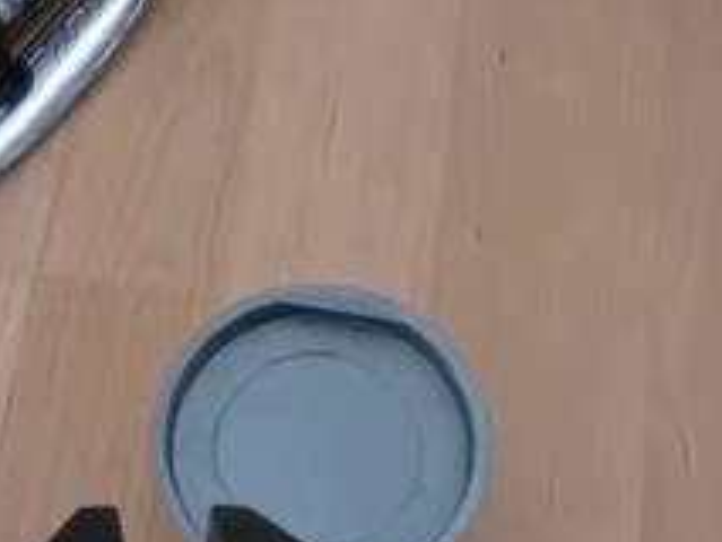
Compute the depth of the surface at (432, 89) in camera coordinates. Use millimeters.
Looks like 287 millimeters.
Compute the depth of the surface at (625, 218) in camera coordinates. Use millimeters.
Looks like 272 millimeters.
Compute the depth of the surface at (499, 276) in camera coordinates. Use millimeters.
Looks like 267 millimeters.
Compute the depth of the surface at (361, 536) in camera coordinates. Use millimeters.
Looks like 215 millimeters.
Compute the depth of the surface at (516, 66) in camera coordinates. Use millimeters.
Looks like 290 millimeters.
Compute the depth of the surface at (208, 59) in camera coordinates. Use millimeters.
Looks like 293 millimeters.
